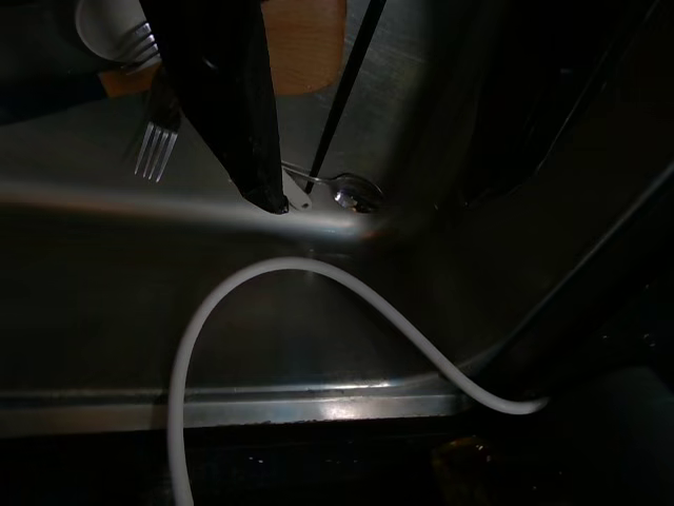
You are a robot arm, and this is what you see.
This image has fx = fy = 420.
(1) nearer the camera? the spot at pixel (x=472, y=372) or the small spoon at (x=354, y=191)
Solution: spot at pixel (x=472, y=372)
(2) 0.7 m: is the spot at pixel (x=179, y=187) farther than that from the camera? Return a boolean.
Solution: false
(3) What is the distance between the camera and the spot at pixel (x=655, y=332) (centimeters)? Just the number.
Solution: 31.0
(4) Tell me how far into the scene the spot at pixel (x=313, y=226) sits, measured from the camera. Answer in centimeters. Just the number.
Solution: 44.0
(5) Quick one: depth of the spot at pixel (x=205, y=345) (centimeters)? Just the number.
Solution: 33.4
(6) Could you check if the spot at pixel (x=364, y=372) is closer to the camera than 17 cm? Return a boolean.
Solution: false
